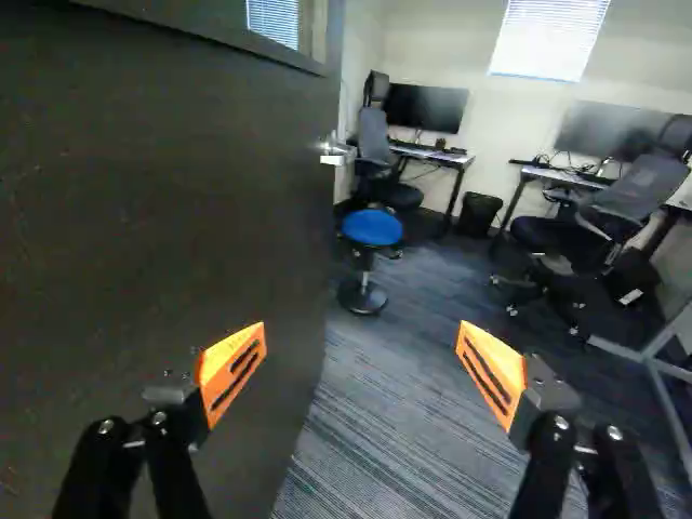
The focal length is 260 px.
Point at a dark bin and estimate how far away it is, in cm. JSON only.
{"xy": [477, 213], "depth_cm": 259.8}
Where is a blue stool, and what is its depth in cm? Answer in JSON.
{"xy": [372, 229], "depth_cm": 131.6}
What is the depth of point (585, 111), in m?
1.962
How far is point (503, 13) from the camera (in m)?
2.018
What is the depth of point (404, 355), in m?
1.370
